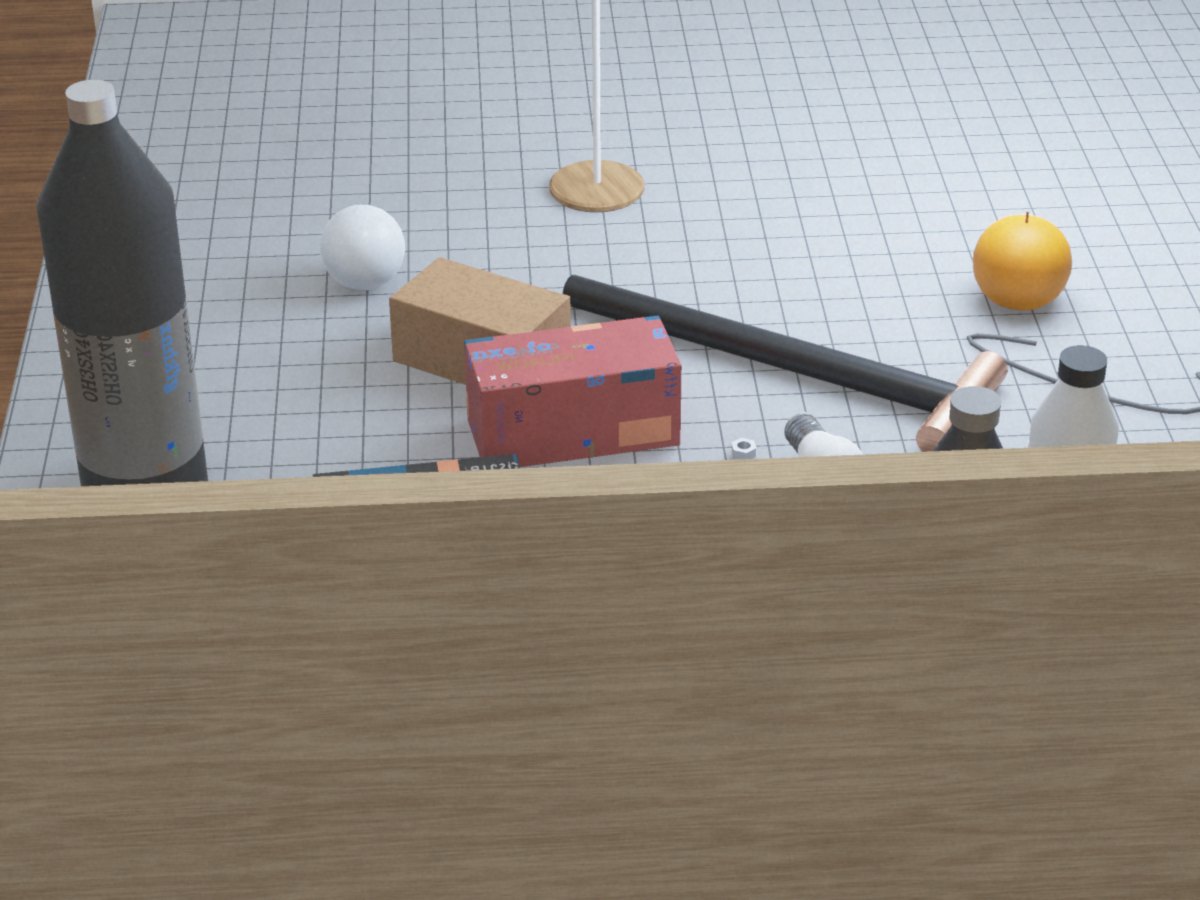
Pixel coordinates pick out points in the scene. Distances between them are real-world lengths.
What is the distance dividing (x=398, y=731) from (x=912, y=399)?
32.94 inches

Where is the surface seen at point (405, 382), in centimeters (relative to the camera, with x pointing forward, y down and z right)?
(183.2, -5.0, -14.5)

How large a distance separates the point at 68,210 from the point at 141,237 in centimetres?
4.8

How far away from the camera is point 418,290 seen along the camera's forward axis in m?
1.83

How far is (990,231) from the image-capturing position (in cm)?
188.7

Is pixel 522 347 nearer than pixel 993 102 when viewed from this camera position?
Yes

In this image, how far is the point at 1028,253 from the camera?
1.86 metres

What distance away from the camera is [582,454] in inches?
68.82

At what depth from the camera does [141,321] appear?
1.60 meters

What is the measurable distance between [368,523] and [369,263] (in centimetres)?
95.7

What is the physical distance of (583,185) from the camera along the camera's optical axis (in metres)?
2.06

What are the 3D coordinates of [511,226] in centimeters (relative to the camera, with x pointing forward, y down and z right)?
(201.9, -18.4, -7.3)

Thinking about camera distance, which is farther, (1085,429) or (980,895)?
(1085,429)

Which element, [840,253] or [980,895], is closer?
[980,895]

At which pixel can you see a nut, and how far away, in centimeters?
[743, 449], 174.5 centimeters

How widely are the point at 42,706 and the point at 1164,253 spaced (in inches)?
47.96

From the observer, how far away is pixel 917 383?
178.5 centimetres

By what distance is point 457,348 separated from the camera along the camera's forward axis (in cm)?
181.2
